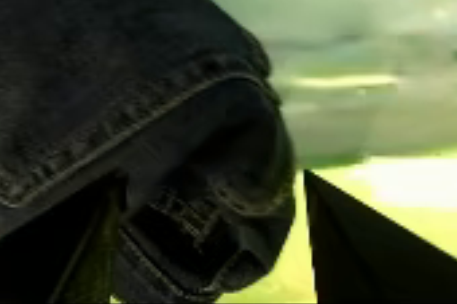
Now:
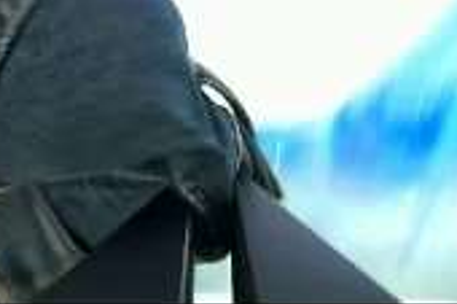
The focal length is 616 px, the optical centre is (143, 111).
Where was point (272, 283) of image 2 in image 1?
on the gripper
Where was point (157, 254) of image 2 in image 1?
on the gripper
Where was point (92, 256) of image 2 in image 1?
on the gripper
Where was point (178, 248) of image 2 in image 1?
on the gripper
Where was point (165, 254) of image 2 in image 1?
on the gripper
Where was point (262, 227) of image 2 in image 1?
on the gripper
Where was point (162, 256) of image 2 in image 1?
on the gripper
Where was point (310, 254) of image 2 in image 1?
on the gripper
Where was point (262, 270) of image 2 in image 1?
on the gripper
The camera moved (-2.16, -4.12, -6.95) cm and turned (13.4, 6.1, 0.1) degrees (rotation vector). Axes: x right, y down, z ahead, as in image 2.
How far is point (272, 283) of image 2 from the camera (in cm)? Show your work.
In image 1: it moves with the camera, so can't triangulate
Depth ≈ 10.6 cm
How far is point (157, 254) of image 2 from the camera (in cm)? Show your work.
In image 1: it moves with the camera, so can't triangulate
Depth ≈ 11.6 cm
